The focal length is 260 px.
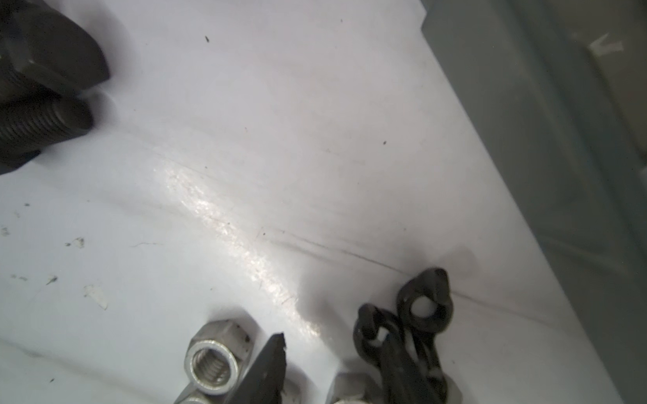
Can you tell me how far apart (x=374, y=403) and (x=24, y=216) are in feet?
0.55

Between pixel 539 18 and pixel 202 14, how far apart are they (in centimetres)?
11.4

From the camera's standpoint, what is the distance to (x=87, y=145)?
11.2 cm

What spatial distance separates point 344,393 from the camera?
10.3 centimetres

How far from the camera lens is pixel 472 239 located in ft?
0.32

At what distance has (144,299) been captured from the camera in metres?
0.12

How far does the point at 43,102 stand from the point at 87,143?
0.71 inches

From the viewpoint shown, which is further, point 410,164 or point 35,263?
point 35,263

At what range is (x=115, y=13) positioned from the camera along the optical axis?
0.336 ft

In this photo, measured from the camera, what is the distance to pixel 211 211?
0.11 meters

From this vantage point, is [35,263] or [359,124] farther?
[35,263]

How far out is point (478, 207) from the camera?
0.308 feet

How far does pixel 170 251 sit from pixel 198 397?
5.8cm

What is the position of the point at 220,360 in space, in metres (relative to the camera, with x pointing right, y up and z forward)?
(-0.044, -0.064, 0.113)

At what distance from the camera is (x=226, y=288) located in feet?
0.37

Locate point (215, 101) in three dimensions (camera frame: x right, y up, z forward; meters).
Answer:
(-0.041, 0.035, 0.102)

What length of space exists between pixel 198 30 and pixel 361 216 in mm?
87

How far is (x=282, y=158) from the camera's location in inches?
3.99

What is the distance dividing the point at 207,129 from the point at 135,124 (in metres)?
0.03

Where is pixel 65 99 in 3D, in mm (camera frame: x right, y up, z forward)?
(-94, 35, 100)
